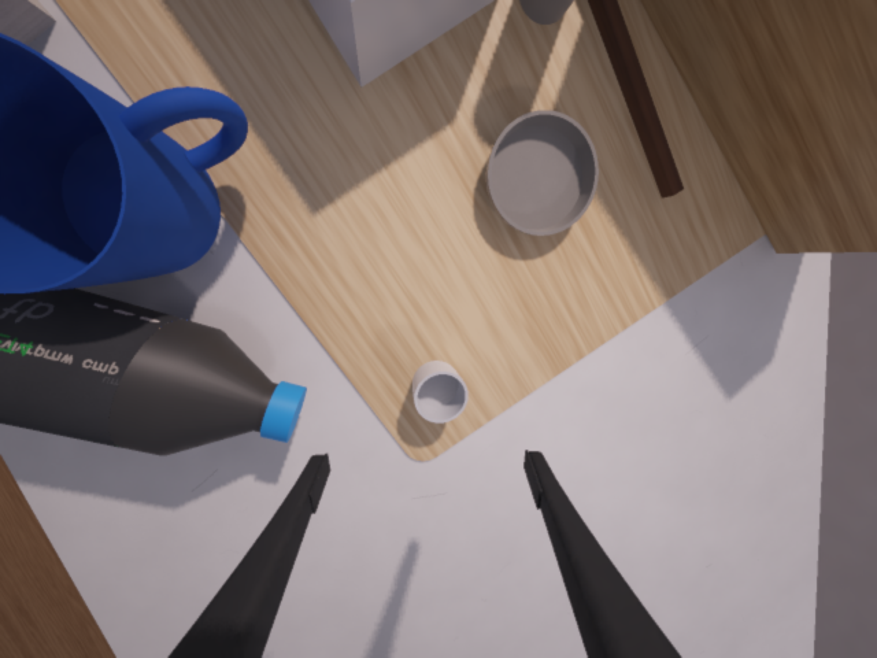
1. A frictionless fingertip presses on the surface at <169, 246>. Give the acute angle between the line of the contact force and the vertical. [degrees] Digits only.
88
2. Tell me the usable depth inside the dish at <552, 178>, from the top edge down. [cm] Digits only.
1
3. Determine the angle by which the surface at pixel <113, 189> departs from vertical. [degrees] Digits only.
90
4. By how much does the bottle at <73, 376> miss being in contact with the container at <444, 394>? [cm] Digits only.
6
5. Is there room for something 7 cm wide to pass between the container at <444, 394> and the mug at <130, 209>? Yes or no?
Yes.
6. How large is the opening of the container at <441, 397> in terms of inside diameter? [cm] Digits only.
3
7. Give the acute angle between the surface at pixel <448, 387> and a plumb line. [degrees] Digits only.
89
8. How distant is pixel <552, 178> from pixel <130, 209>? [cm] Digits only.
20
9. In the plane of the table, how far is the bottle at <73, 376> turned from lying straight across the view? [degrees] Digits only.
20
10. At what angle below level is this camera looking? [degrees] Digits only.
76
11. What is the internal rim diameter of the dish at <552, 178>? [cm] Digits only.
6
